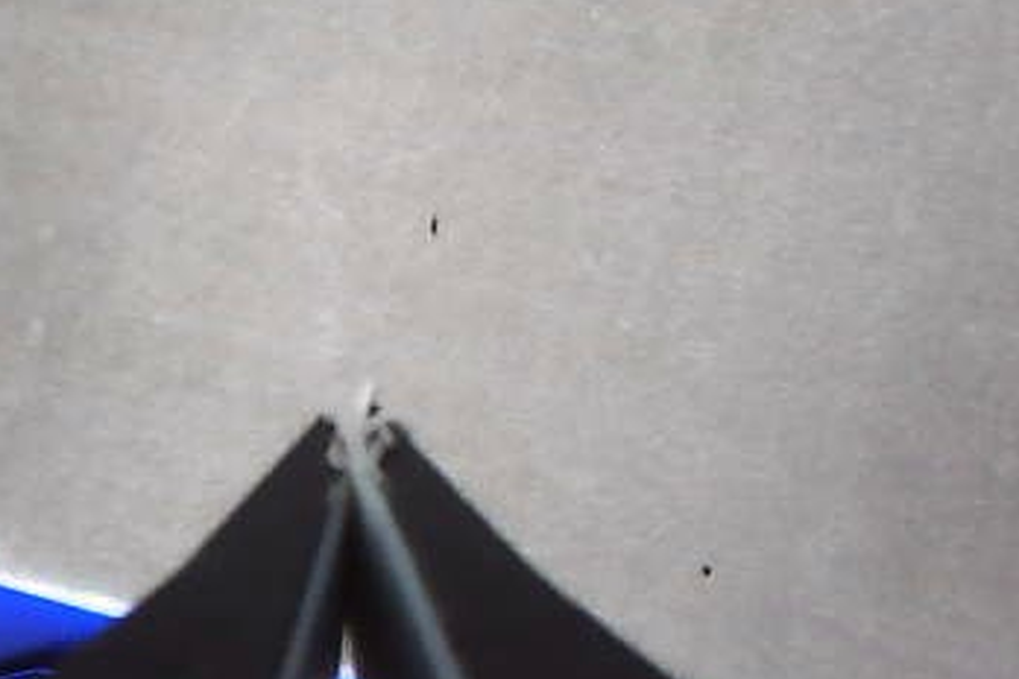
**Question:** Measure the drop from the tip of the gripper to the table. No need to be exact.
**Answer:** 0.24 meters.

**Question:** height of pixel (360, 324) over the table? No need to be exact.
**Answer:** 0.00 meters.

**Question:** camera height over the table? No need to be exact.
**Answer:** 0.37 meters.

